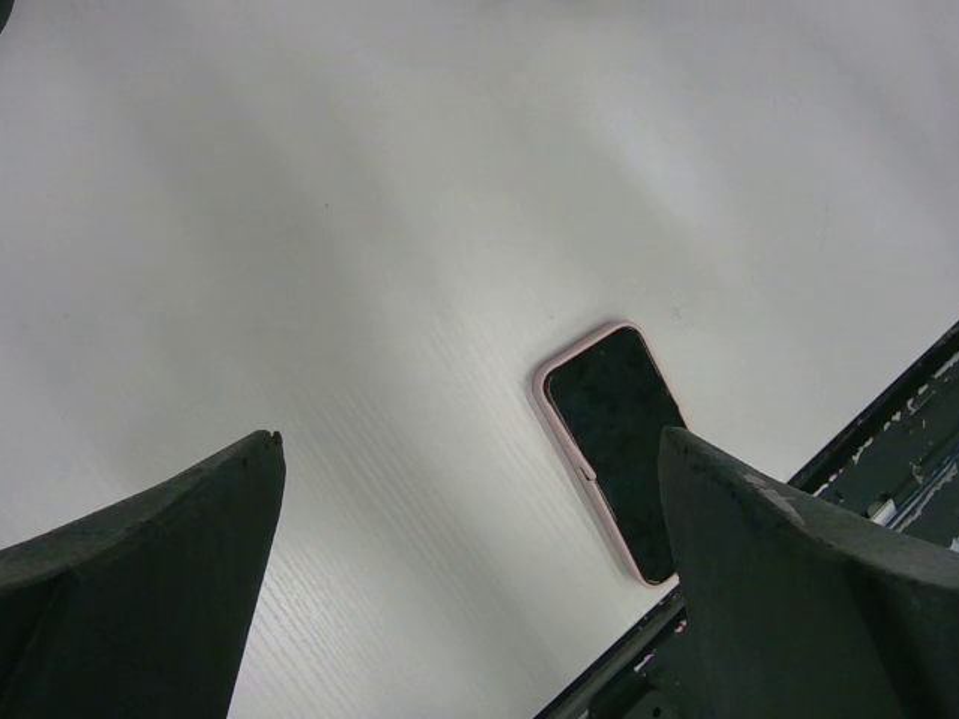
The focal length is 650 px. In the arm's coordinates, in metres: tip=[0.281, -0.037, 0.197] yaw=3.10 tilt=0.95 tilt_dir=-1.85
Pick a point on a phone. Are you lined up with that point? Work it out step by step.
Phone: pixel (609, 408)
Spot straight below the gripper: (357, 409)
Offset right in the picture: about 0.141 m
Offset up in the picture: about -0.002 m
Picture right, in the arm's axes = (cos(yaw), sin(yaw)) = (cos(3.10), sin(3.10)) = (-0.999, 0.042)
Picture up, in the arm's axes = (-sin(yaw), cos(yaw)) = (-0.042, -0.999)
Move = offset right * picture right + offset up * picture up = 0.141 * (-0.999, 0.042) + (-0.002) * (-0.042, -0.999) = (-0.141, 0.008) m
Goal = tip + move = (0.281, -0.037) + (-0.141, 0.008) = (0.140, -0.029) m
Distance to move = sqrt((-0.141)^2 + 0.008^2) = 0.141 m
Lined up (within 0.02 m)? 0.141 >= 0.02, so no
